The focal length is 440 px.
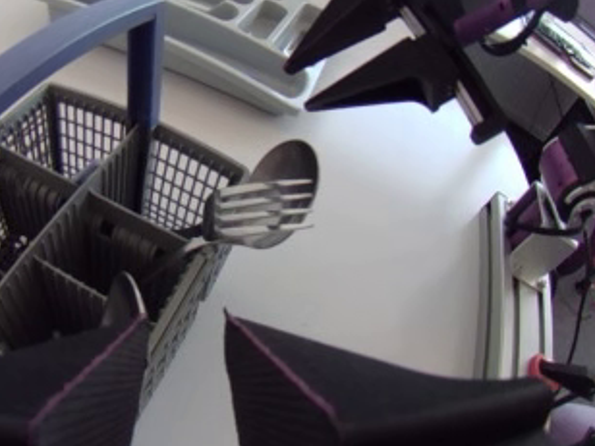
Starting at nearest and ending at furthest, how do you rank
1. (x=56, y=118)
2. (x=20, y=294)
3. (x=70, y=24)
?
(x=70, y=24) → (x=20, y=294) → (x=56, y=118)

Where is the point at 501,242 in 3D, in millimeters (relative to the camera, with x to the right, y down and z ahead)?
(223, 21, 438)

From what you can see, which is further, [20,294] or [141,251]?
[141,251]

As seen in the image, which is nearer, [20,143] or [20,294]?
[20,294]

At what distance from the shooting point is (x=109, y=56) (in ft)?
1.493

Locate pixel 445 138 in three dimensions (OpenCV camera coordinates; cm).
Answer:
(21.3, -11.5, 58.8)

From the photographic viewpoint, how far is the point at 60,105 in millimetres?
254

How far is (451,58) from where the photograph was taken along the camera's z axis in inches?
8.69

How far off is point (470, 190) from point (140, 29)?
463 mm

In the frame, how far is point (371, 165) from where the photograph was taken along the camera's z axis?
0.490 meters

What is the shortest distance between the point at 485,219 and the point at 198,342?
36.2 cm

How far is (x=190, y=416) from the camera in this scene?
0.270m

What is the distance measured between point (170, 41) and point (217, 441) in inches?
15.12

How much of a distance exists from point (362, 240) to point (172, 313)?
0.813ft

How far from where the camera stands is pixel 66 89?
24.4 centimetres

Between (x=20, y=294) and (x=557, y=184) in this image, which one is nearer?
(x=20, y=294)

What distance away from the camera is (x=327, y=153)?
0.474 meters

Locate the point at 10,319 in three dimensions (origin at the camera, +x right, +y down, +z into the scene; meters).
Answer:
(-0.140, 0.051, 0.180)

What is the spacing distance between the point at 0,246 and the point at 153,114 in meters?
0.146

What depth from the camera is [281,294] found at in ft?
1.154

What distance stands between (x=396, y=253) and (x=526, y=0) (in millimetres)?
266

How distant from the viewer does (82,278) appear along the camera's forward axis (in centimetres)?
24.3

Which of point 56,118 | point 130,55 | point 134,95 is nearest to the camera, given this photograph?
point 130,55
